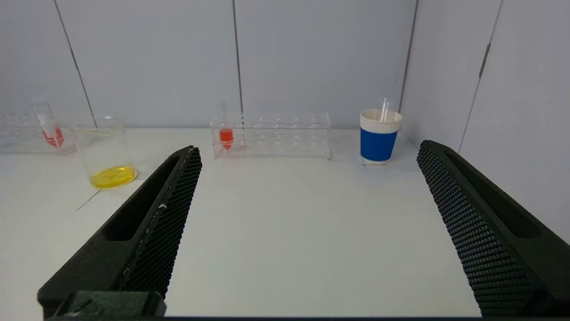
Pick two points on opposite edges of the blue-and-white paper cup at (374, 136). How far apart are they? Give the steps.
Real size: about 6.3 cm
Opposite edges: (360, 136), (396, 136)
Size in pixels = 396 - 360 = 36 px
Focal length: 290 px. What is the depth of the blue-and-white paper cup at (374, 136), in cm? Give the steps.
Distance from the camera = focal length * real size / size in pixels = 290 * 6.3 / 36 = 50.8 cm
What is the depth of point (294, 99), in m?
0.723
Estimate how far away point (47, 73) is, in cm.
71.6
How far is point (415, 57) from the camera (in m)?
0.633
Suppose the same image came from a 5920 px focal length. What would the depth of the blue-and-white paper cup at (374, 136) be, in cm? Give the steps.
Distance from the camera = focal length * real size / size in pixels = 5920 * 6.3 / 36 = 1036.0 cm
